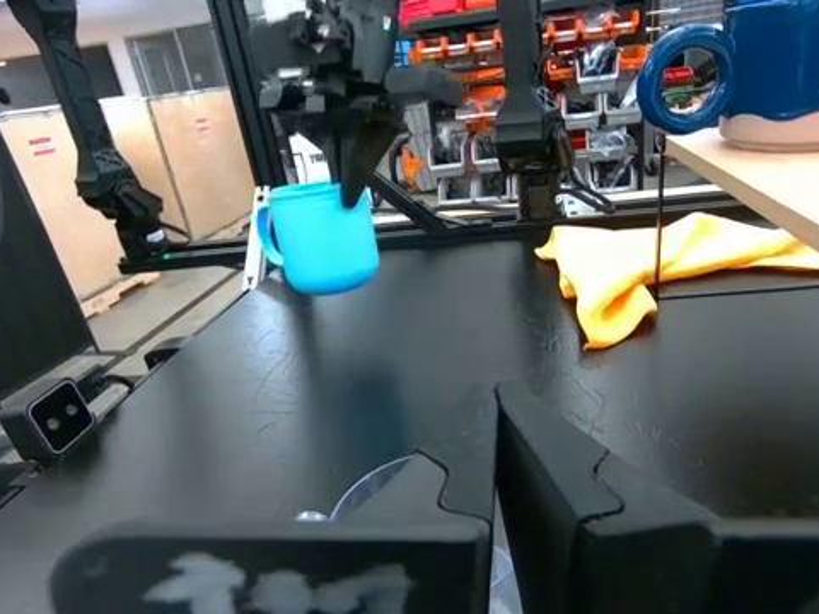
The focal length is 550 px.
Measuring horizontal pixel position from the image's left edge, is the light blue mug at pixel (323, 246) farther from that edge than the handle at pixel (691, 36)?
Answer:
no
If this photo were flipped top-to-bottom, would the handle appear to the right or left of the dark blue mug at pixel (816, 57)?
Answer:
left
Pushing the dark blue mug at pixel (816, 57) from its left side in the image, would it travel toward the edge or the middle of the photo?
Answer:
the edge
Which way should the gripper move sideways to back away from the light blue mug at pixel (323, 246), left or right, from the camera's view?
Answer:
right
